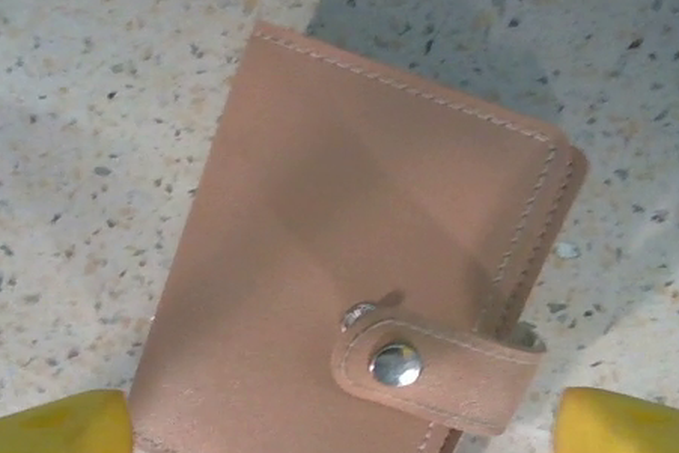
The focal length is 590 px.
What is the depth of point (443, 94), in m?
0.117
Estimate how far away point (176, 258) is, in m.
0.133
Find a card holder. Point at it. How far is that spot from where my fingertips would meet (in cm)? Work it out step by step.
Where the fingertips would meet: pixel (342, 420), depth ~ 9.3 cm
Card holder: pixel (377, 217), depth ~ 12.1 cm
Ahead = object depth - fingertip depth = 12.1 - 9.3 = 2.8 cm
Right of the fingertips ~ 0.8 cm
Down from the fingertips ~ -3.1 cm
Distance = sqrt(ahead**2 + right**2 + down**2) = sqrt(2.8**2 + 0.8**2 + (-3.1)**2) = 4.3 cm
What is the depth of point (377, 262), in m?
0.122
